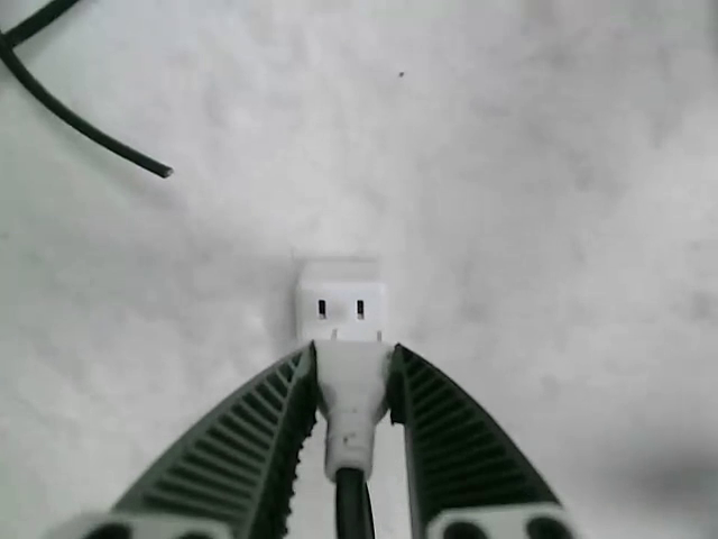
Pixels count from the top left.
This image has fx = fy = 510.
What depth would a depth sensor at the camera report for the white two-prong plug at (350, 393), in inches? Depth: 4.6 inches.
Is the small white outlet socket at (339, 286) further back in the scene than pixel (587, 495)? Reply YES or NO. NO
Compute the depth of pixel (555, 29) in camera coordinates. Answer in inches. Maybe 5.5 inches.
Which has the lower depth value, pixel (276, 124) or pixel (567, 318)? Pixel (276, 124) sits closer.
Which object, pixel (628, 298) or pixel (565, 106), has more distance to the camera? Probably pixel (628, 298).
How far is it from the small white outlet socket at (339, 286) over to the white two-prong plug at (350, 393), in inches? Roughly 2.2 inches in a straight line.
What's the distance from my viewpoint to pixel (214, 398), in inches? The depth is 7.7 inches.
